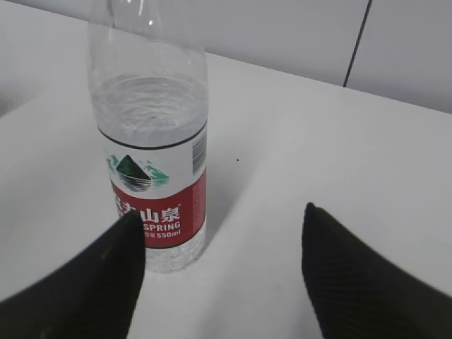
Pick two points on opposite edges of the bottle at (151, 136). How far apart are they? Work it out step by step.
True size ≈ 5.5 cm
Edge pixels: (103, 136), (206, 136)
Size in the image = 206 − 103 = 103 px
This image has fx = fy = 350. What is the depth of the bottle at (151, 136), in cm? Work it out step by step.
Distance = focal length × true size ÷ size in the image = 350 × 5.5 ÷ 103 = 18.7 cm
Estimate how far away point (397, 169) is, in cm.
36.3
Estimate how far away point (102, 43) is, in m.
0.535
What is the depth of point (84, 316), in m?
0.072
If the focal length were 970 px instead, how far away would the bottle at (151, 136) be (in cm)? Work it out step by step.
Distance = focal length × true size ÷ size in the image = 970 × 5.5 ÷ 103 = 51.8 cm
